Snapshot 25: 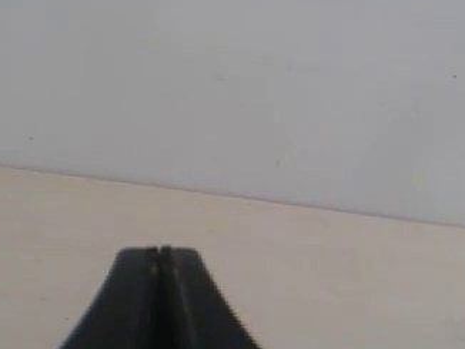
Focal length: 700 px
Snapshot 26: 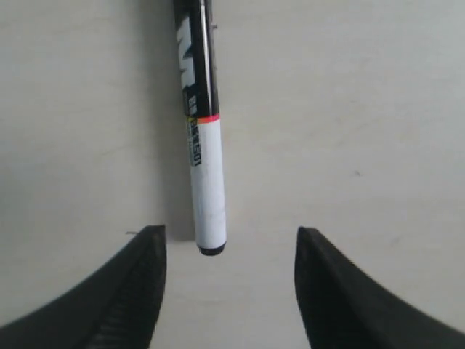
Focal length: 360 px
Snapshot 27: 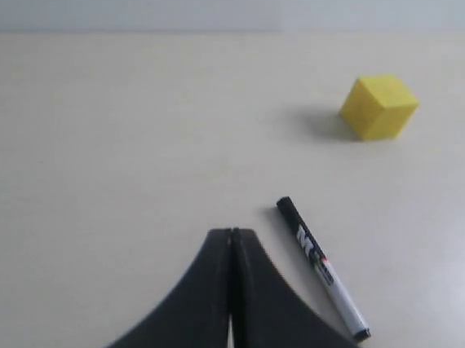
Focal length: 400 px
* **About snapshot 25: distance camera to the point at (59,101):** 668 mm
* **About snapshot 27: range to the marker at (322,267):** 375 mm
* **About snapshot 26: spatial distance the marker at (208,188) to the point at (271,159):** 35 mm
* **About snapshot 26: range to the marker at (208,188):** 158 mm
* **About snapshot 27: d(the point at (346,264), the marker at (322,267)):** 32 mm
